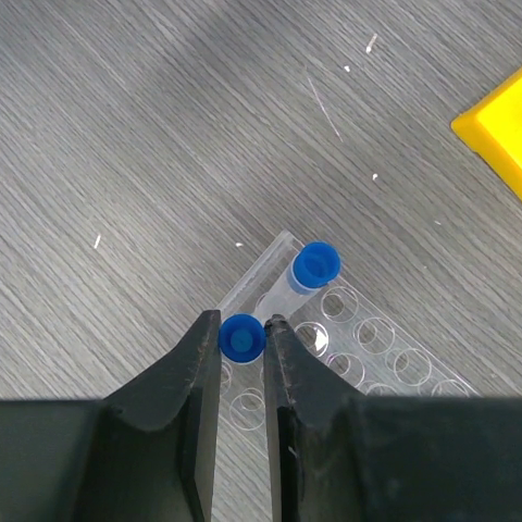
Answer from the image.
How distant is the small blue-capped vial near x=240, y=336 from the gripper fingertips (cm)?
2.4
